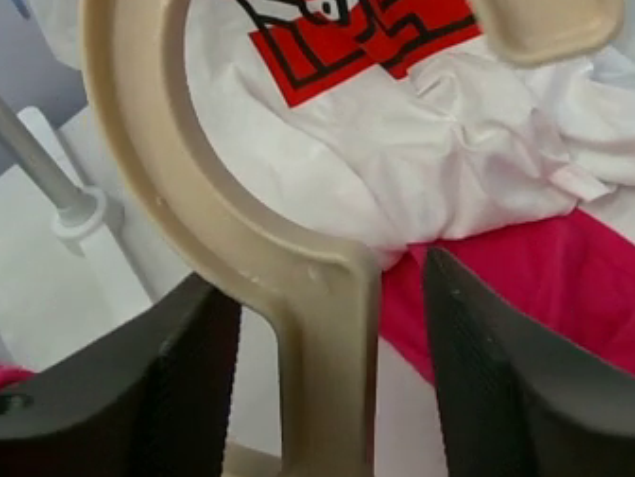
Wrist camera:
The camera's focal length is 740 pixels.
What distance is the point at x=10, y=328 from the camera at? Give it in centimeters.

64.3 cm

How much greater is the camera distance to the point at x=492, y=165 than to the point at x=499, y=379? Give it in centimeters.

42.1 cm

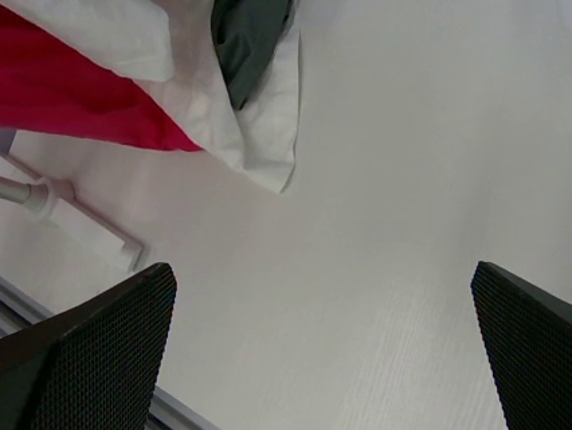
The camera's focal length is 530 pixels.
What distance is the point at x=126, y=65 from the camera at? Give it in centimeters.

41.5 cm

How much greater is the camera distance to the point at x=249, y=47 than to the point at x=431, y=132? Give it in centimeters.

7.7 cm

